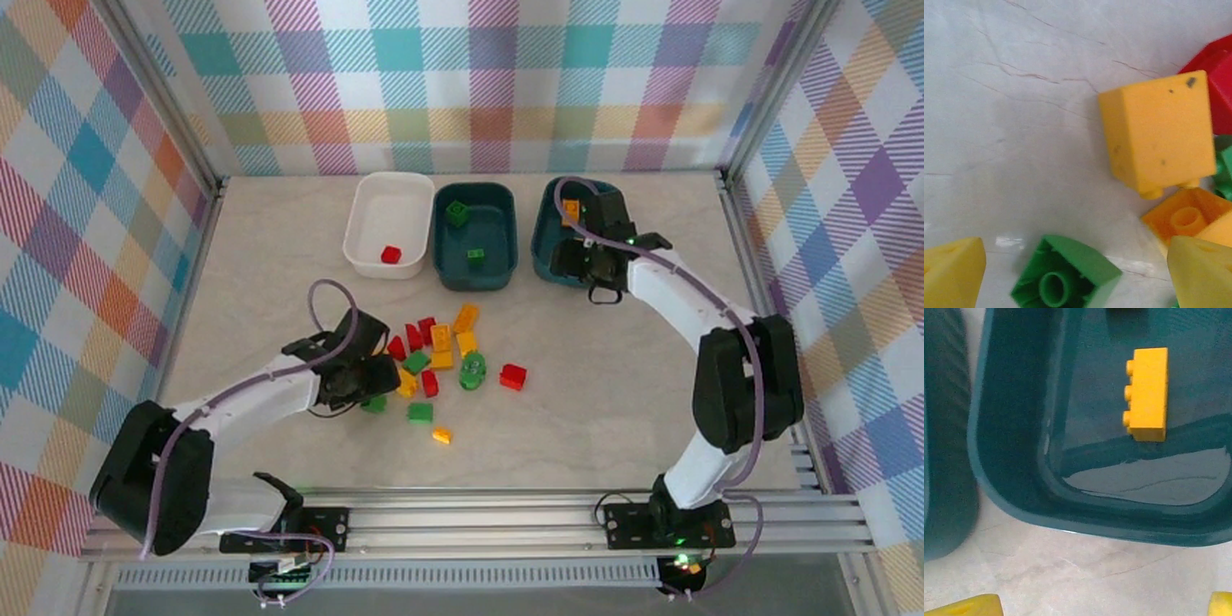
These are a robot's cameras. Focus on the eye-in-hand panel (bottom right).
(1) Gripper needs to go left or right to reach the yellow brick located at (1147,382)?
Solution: right
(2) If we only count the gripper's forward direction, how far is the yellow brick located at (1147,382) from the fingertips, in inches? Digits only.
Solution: 4.8
